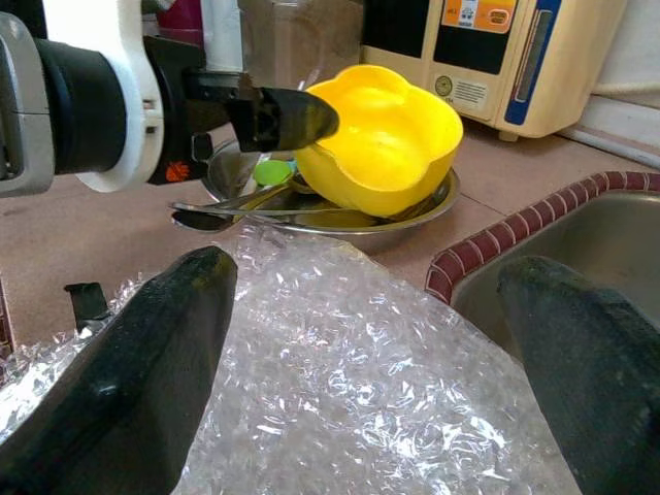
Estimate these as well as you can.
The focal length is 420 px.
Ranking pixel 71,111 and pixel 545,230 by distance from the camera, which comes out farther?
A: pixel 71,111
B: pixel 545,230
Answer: B
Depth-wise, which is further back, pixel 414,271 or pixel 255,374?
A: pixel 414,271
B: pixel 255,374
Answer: A
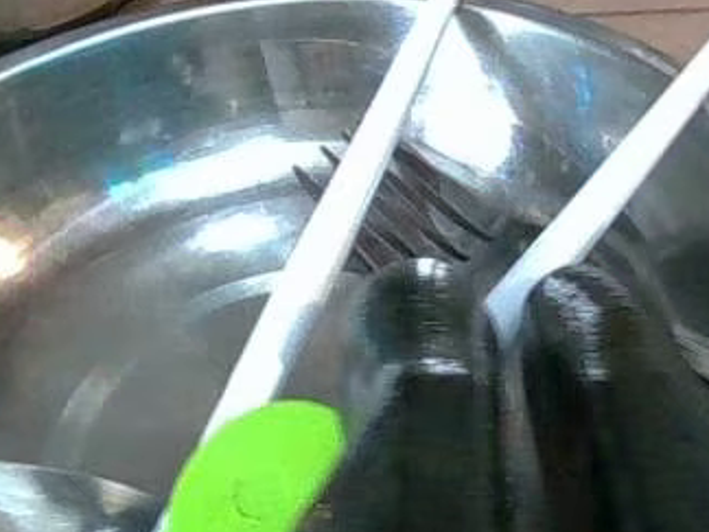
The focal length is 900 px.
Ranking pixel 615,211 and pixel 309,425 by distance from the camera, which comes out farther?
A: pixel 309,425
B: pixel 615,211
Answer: B
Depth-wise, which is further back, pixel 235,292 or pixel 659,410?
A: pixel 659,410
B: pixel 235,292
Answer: B
